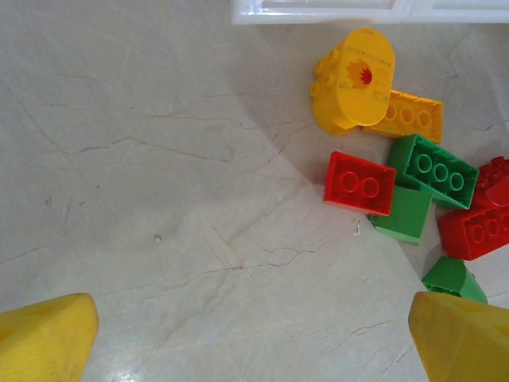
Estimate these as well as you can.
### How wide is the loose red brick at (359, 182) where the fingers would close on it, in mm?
~32 millimetres.

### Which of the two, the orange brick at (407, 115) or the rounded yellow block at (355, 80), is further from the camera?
The orange brick.

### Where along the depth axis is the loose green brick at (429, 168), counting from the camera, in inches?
~8.5 inches.

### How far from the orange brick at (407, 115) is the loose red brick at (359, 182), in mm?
~74 millimetres.

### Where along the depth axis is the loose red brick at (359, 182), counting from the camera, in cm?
~20.2 centimetres.

